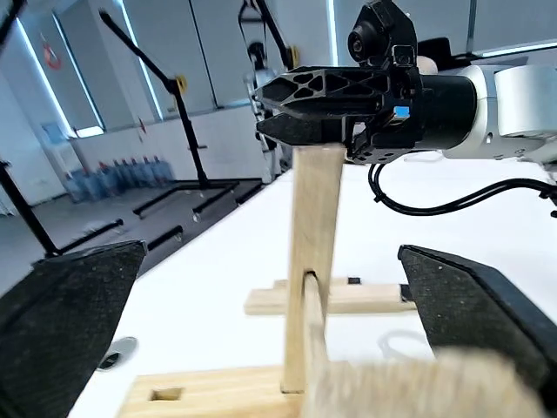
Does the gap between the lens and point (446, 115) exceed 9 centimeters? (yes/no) yes
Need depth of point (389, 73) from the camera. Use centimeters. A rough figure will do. 18 centimeters.
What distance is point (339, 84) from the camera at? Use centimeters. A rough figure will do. Close to 17 centimeters.
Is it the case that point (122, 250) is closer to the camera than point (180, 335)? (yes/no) yes
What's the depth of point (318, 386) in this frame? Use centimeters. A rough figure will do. About 6 centimeters.
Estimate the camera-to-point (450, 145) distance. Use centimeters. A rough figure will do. 19 centimeters or so.
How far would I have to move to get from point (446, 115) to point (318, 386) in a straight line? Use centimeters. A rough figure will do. Approximately 19 centimeters.
